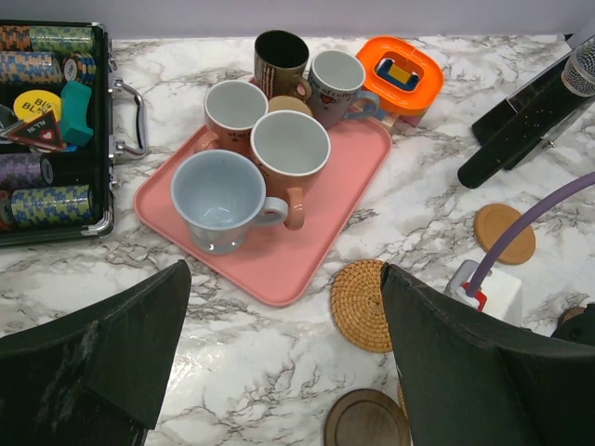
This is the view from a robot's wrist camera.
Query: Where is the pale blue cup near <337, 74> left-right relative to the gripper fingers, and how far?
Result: 0.05 metres right
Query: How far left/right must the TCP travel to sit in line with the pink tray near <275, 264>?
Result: 0.02 metres left
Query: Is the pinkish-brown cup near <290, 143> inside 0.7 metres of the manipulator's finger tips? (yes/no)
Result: yes
